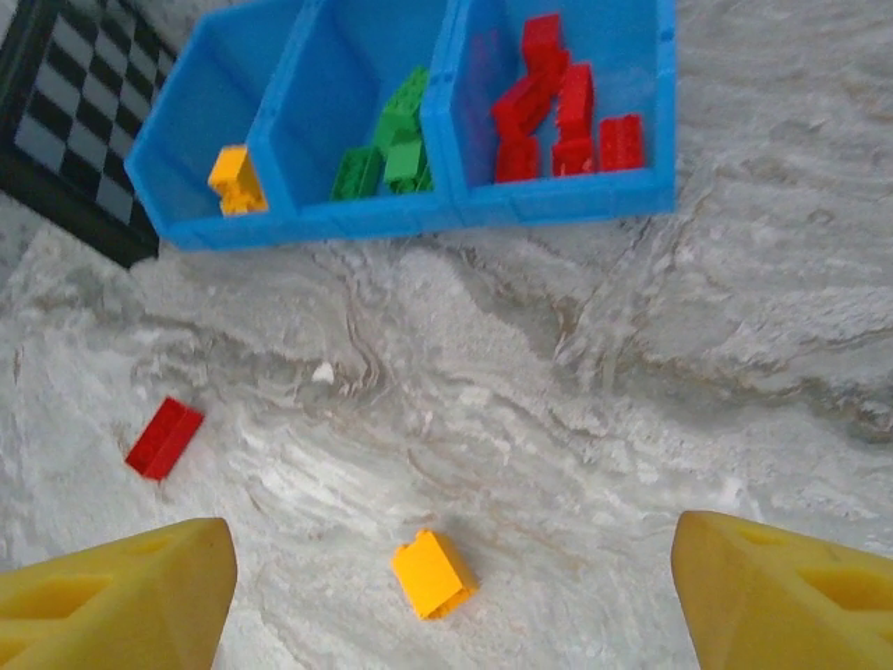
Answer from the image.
Measure the width of the red lego located at (162,443) from the image. -> 3.5 centimetres
The length of the red lego located at (162,443) is what? -> 6.4 centimetres
Camera distance of the blue tray located at (293,80)? -> 45.0 centimetres
